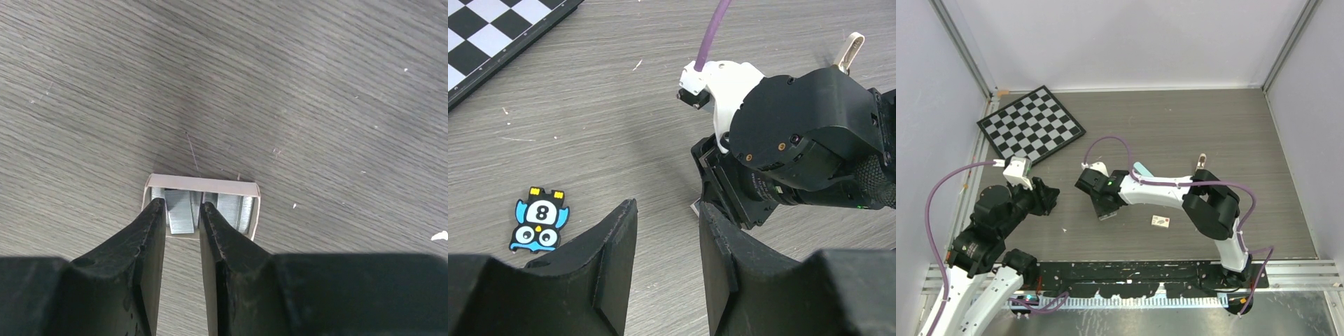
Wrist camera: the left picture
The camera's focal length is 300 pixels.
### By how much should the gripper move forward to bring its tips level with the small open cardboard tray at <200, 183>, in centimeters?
1.1 cm

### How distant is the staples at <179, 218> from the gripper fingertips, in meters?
0.012 m

